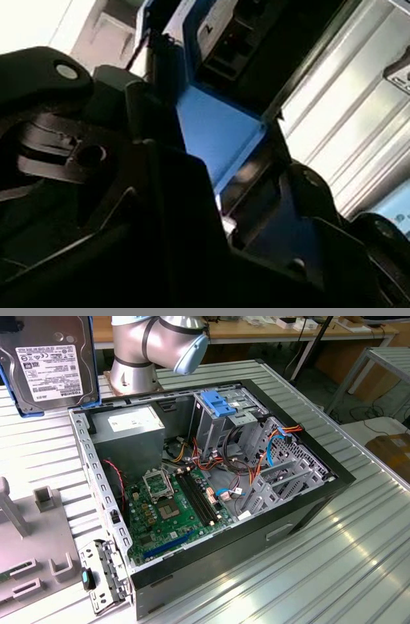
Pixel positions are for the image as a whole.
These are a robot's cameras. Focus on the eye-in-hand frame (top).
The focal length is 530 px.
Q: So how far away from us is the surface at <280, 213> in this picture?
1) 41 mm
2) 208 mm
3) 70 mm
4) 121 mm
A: 4
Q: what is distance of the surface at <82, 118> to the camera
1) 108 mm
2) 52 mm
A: 1
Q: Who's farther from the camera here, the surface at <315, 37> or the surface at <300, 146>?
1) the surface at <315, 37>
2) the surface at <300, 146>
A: 2
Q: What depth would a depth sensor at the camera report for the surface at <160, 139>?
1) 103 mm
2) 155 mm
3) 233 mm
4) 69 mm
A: 1
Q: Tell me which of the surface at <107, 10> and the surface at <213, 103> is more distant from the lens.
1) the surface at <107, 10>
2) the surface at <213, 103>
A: 1
